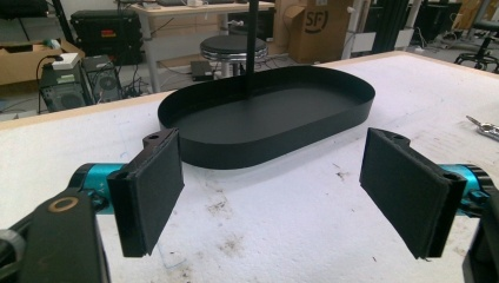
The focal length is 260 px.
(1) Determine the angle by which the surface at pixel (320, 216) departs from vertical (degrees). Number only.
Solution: 90
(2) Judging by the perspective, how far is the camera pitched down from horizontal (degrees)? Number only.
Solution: 32
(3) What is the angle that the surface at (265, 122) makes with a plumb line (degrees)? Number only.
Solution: 87
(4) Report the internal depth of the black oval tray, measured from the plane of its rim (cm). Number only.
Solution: 3.4
